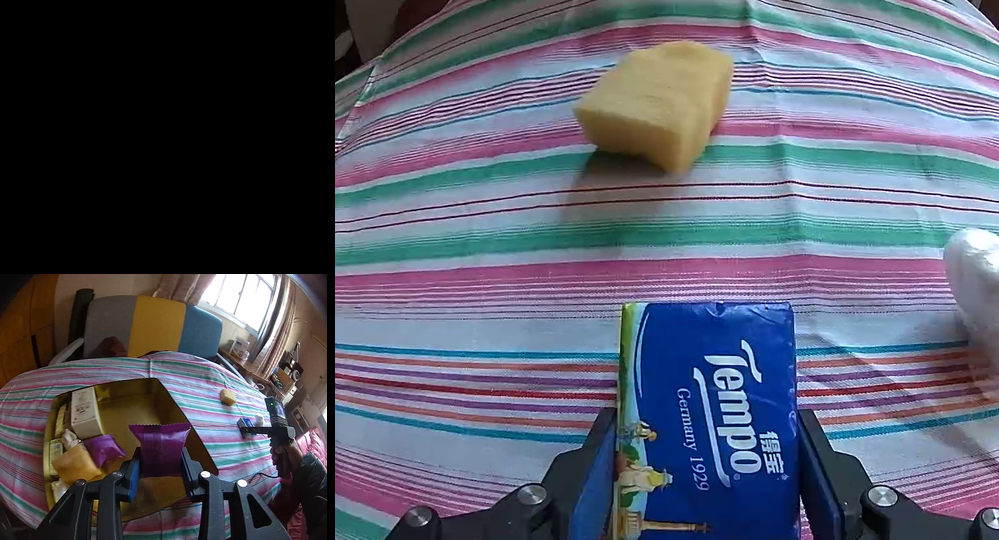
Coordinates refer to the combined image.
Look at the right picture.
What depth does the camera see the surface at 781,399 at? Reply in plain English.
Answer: Relative to the camera, the surface at 781,399 sits at a depth of 10.2 cm.
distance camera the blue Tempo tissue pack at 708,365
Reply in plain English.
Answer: Relative to the camera, the blue Tempo tissue pack at 708,365 sits at a depth of 10.7 cm.
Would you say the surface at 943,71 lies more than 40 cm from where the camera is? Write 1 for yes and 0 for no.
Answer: 0
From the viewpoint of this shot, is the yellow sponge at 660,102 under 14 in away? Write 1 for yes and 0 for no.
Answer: 1
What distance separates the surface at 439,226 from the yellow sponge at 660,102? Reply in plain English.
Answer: The surface at 439,226 and the yellow sponge at 660,102 sit about 12.4 cm from each other.
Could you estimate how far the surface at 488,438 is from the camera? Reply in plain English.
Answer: Relative to the camera, the surface at 488,438 sits at a depth of 12.9 cm.
